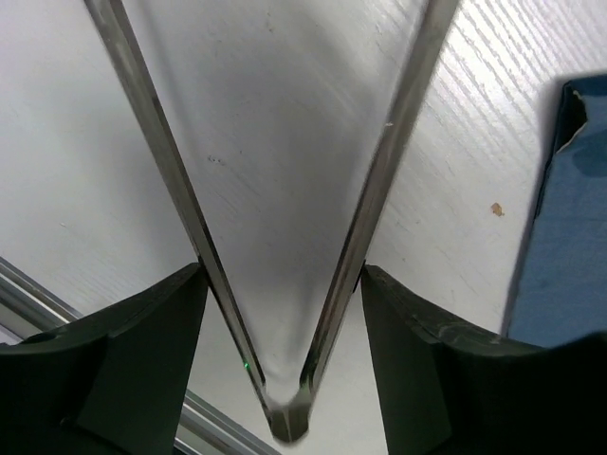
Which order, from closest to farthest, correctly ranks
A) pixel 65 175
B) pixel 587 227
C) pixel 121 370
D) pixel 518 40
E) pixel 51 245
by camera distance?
pixel 121 370 → pixel 518 40 → pixel 587 227 → pixel 65 175 → pixel 51 245

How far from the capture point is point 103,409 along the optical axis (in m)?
0.07

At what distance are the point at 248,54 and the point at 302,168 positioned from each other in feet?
0.16

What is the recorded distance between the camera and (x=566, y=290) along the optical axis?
16.4 centimetres

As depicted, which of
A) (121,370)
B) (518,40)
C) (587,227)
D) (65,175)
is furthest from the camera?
(65,175)

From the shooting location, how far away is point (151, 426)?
9.8cm

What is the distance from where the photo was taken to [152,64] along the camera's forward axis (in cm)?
14.3

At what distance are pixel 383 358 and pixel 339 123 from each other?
8.8cm

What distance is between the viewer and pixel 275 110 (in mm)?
146

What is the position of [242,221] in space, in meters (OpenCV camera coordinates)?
(-0.025, -0.005, 0.173)

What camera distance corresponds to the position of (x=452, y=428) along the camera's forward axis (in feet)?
0.22

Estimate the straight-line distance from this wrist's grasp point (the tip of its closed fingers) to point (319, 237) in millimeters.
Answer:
30

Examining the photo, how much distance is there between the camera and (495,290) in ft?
0.57

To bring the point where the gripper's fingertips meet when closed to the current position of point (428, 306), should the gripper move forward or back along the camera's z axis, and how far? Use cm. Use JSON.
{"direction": "back", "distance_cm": 5.1}

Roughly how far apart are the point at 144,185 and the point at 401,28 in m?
0.12

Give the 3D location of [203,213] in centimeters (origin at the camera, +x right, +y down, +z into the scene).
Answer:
(-4.3, -0.8, 17.3)

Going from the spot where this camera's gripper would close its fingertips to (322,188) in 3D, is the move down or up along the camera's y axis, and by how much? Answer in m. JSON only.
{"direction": "up", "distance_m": 0.035}

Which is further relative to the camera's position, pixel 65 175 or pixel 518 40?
pixel 65 175

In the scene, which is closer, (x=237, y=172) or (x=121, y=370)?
(x=121, y=370)

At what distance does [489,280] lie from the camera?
0.17 m

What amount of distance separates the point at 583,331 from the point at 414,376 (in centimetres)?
14.1

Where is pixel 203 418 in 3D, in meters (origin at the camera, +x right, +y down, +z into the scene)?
(-0.063, 0.127, 0.250)

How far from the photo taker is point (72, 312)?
0.714 ft

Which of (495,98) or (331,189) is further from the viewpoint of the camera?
(331,189)

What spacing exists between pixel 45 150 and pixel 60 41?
50mm

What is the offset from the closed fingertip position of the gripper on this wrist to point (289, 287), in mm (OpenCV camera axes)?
(2, 12, 39)

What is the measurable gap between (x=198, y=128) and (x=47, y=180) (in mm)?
83
